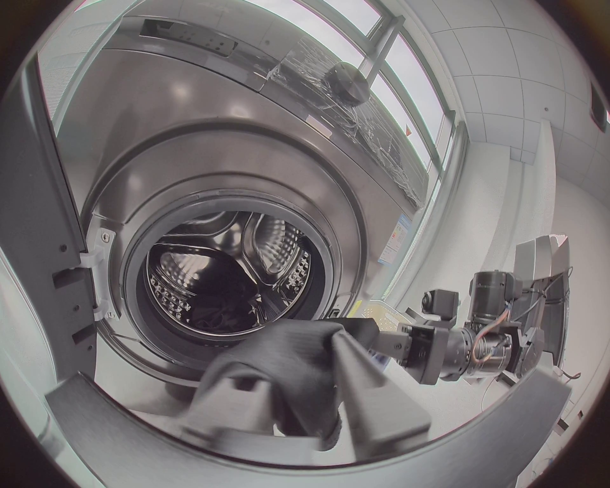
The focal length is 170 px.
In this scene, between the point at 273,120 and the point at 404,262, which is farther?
the point at 404,262

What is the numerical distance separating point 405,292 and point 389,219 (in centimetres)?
205.9

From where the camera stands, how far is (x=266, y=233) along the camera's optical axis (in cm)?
50.0

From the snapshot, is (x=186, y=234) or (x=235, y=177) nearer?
(x=235, y=177)

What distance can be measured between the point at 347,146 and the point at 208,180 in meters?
0.167

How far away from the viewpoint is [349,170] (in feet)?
0.669

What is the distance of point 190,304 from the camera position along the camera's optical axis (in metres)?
0.398

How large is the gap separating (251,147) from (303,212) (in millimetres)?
97

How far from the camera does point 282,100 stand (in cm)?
13.5

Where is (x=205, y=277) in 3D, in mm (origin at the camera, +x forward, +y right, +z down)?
(464, -310, 106)

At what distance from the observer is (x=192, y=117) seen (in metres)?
0.109

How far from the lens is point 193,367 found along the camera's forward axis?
20.9 cm

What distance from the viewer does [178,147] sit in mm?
118

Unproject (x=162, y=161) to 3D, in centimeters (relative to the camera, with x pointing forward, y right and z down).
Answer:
(11.6, -13.6, -7.8)

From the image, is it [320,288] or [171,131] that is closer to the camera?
[171,131]

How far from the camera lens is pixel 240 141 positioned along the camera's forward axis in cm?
14.4

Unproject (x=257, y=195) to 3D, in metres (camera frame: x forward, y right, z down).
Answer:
(0.171, -0.051, -0.052)

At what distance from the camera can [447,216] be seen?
1.705m

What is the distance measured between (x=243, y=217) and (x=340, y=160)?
0.327m

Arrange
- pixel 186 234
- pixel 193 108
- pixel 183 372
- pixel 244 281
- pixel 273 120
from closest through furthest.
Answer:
pixel 193 108 < pixel 273 120 < pixel 183 372 < pixel 186 234 < pixel 244 281

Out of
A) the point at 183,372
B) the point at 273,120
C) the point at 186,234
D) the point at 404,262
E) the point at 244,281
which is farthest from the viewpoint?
the point at 404,262

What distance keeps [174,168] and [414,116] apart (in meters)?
1.965

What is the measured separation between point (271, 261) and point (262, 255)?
0.045 meters
